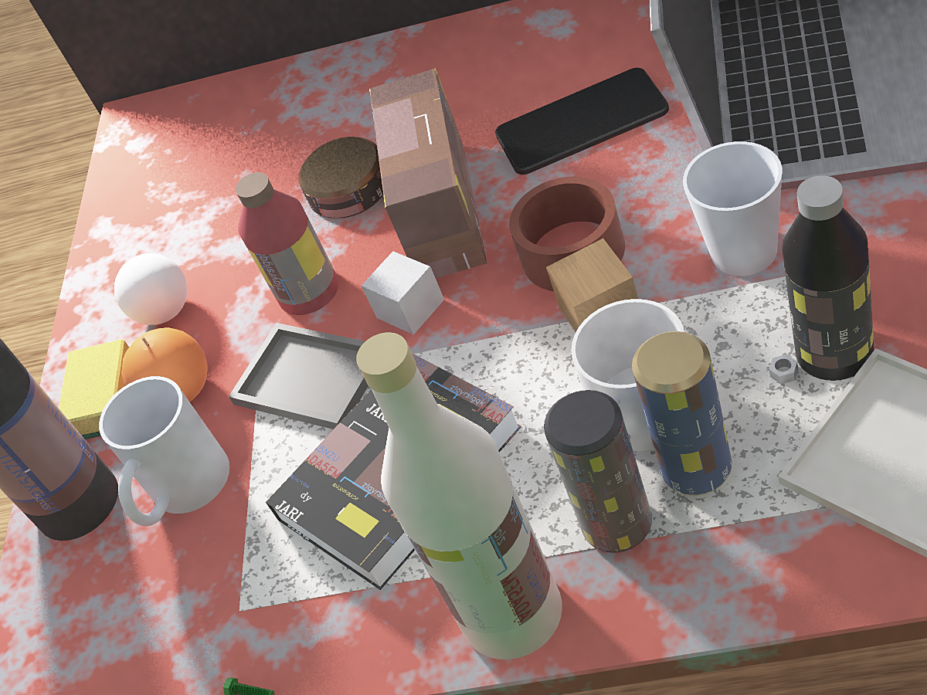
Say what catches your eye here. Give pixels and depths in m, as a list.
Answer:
- can (342, 177): 1.261 m
- bottle (828, 283): 0.924 m

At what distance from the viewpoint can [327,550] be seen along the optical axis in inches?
40.58

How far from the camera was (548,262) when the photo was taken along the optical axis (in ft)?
3.65

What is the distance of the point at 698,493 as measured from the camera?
96.8cm

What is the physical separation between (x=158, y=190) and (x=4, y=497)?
934 millimetres

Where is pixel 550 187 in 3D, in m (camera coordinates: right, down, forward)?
(0.076, -0.140, 1.157)

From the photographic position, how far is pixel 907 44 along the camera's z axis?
3.946 feet

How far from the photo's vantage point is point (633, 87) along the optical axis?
1.27m

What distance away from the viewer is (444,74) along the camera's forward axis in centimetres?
137.9

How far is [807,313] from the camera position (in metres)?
0.96

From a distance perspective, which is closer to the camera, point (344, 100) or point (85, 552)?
point (85, 552)

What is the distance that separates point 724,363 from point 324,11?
648 millimetres

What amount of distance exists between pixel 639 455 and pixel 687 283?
0.18m

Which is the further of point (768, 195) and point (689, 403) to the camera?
point (768, 195)

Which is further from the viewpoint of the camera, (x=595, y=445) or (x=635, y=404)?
(x=635, y=404)

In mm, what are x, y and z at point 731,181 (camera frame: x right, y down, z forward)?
(222, -138, 1093)

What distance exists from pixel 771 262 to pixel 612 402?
0.29 metres

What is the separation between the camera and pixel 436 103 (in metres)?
1.19
